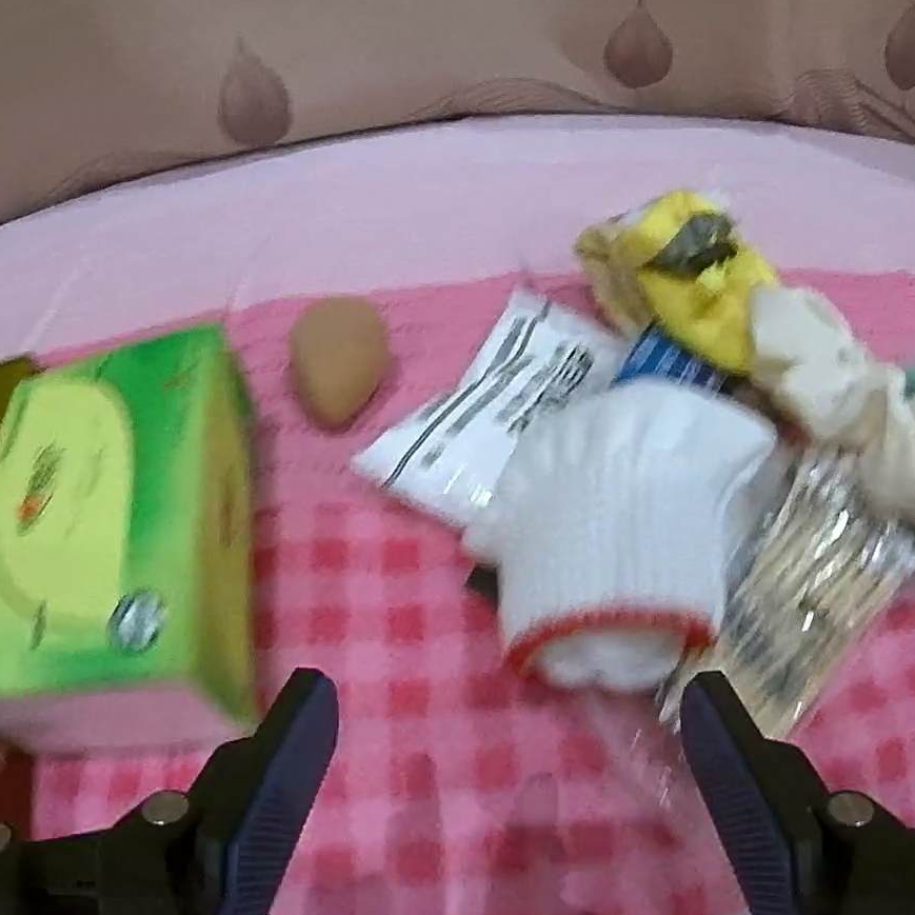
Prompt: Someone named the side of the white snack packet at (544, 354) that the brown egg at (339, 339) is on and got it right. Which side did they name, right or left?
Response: left

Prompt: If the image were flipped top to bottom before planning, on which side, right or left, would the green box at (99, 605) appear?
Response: left

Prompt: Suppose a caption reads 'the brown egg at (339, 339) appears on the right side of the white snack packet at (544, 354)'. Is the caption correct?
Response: no

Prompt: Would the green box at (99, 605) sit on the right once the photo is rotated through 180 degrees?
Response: yes

